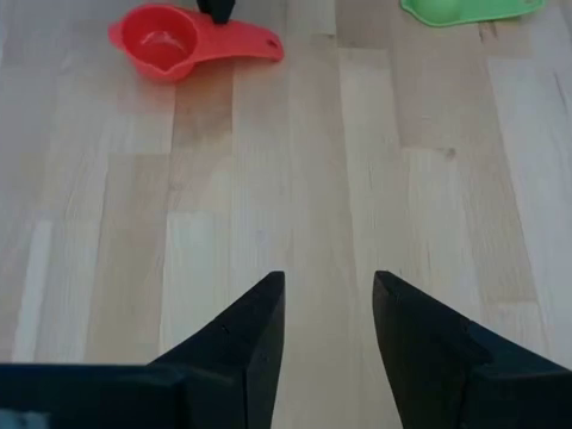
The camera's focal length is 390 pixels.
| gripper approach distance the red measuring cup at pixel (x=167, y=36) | 247 millimetres |
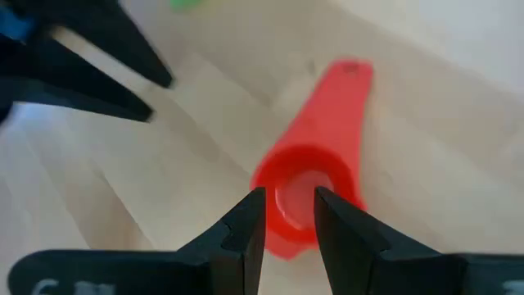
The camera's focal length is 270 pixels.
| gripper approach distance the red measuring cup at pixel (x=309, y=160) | 64 millimetres |
